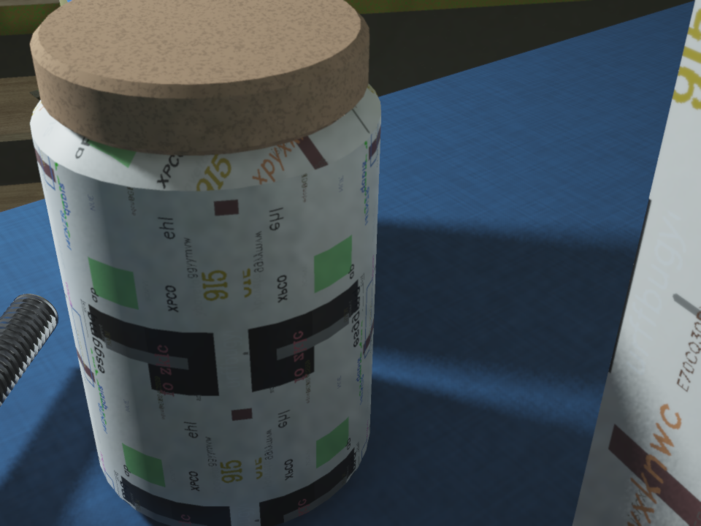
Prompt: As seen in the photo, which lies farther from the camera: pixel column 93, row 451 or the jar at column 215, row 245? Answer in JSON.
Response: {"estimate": "pixel column 93, row 451"}

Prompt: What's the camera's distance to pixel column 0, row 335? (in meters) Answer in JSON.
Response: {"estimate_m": 0.264}

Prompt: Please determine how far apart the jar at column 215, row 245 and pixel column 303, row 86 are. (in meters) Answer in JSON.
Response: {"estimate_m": 0.037}

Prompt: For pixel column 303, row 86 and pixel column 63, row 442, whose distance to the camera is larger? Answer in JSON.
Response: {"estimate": "pixel column 63, row 442"}

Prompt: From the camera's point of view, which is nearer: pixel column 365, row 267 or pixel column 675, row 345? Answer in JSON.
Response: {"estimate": "pixel column 675, row 345"}

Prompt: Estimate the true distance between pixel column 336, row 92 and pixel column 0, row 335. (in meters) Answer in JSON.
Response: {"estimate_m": 0.142}

